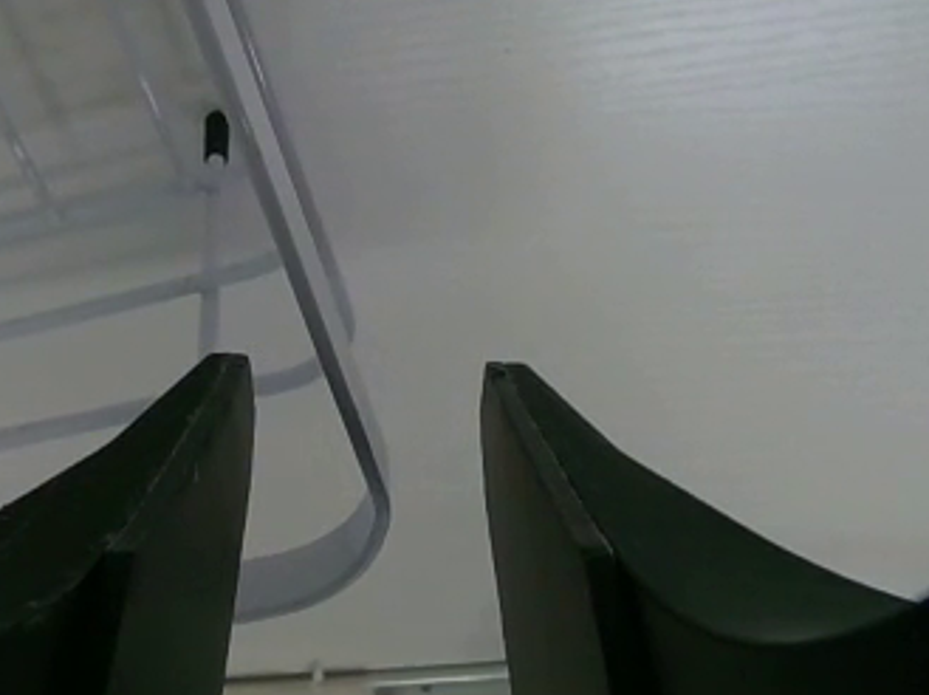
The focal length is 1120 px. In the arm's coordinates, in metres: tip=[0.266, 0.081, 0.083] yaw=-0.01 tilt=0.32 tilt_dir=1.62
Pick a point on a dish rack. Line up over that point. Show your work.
Dish rack: pixel (216, 108)
Going straight down, the gripper lands at: (367, 76)
Gap right in the picture ≈ -0.033 m
Gap up in the picture ≈ -0.007 m
Picture right, in the arm's axes = (cos(yaw), sin(yaw)) = (cos(-0.01), sin(-0.01)) = (1.000, -0.010)
Picture up, in the arm's axes = (-sin(yaw), cos(yaw)) = (0.010, 1.000)
Move = gap right × picture right + gap up × picture up = -0.033 × (1.000, -0.010) + (-0.007) × (0.010, 1.000) = (-0.033, -0.007) m
New position = tip + move = (0.266, 0.081) + (-0.033, -0.007) = (0.233, 0.074) m
Length of the move = √((-0.033)² + (-0.007)²) = 0.034 m
Lined up before the move (within 0.02 m)? 0.034 ≥ 0.02, so no
